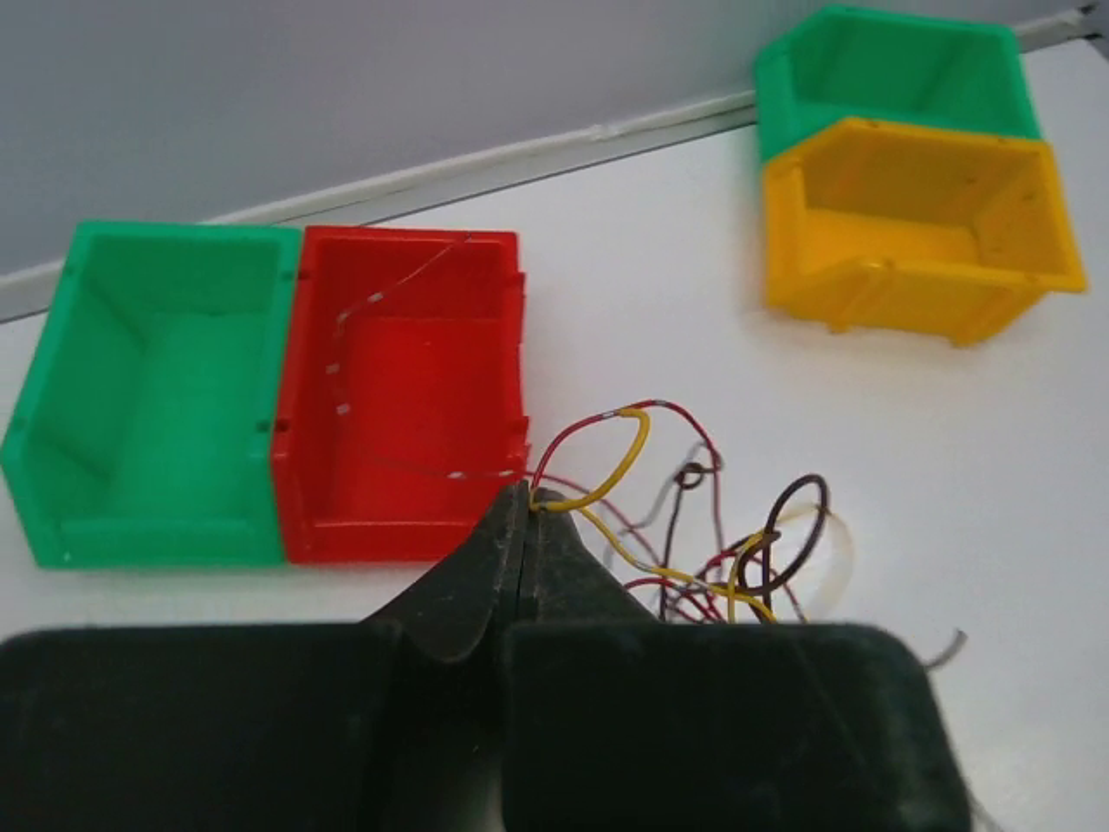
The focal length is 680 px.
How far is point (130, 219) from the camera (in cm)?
44.9
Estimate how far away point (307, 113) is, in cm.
43.4
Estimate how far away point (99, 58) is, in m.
0.357
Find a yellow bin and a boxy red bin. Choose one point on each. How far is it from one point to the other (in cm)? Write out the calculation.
Yellow bin: pixel (919, 229), depth ≈ 50.9 cm
Boxy red bin: pixel (402, 423), depth ≈ 41.0 cm
Gap across the image ≈ 39.5 cm
Depth gap = 50.9 − 41.0 = 9.9 cm
Distance = √(gap across the image² + depth gap²) = √(39.5² + 9.9²) = 40.7 cm
